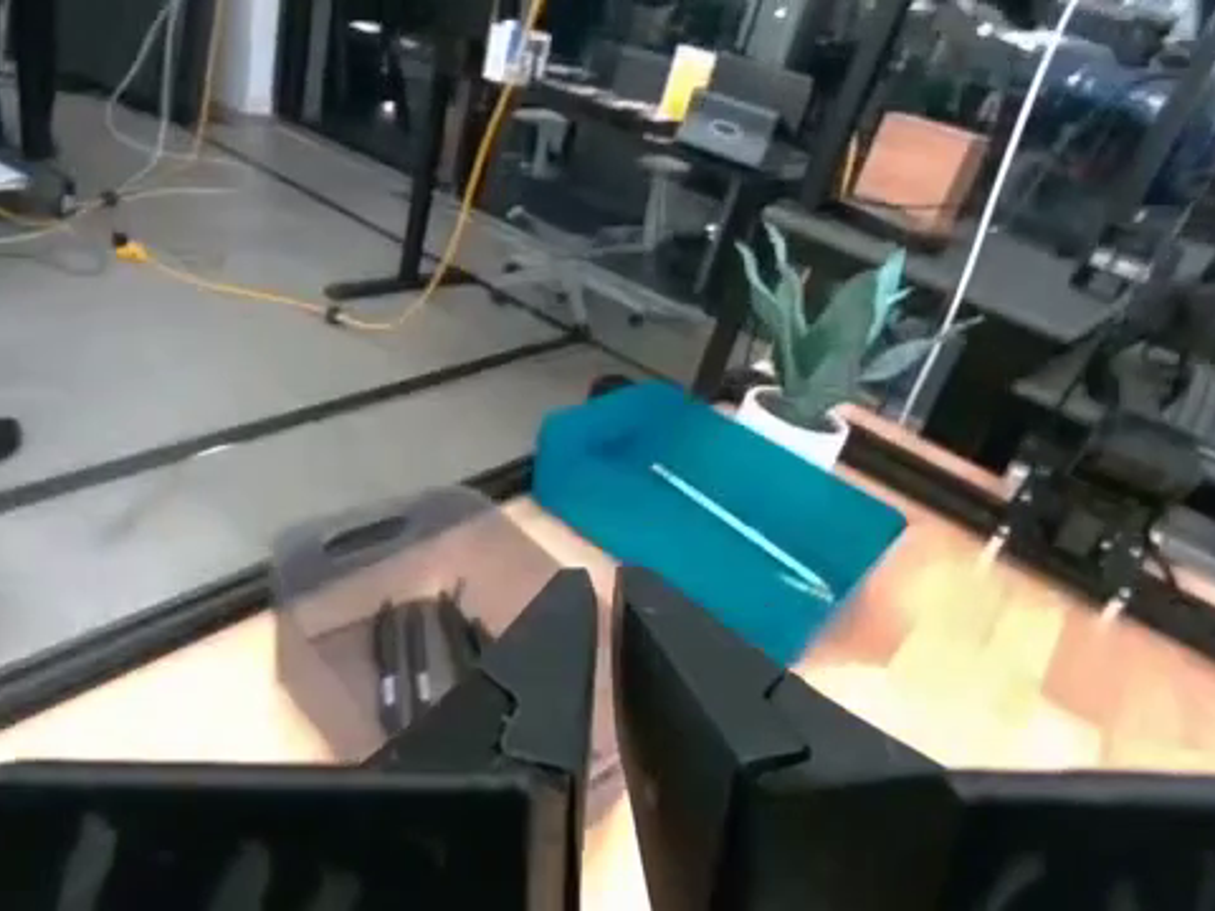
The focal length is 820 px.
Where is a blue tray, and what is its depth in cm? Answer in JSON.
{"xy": [778, 530], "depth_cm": 71.3}
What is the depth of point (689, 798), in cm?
7.2
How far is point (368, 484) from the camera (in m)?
2.14
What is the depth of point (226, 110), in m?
5.10
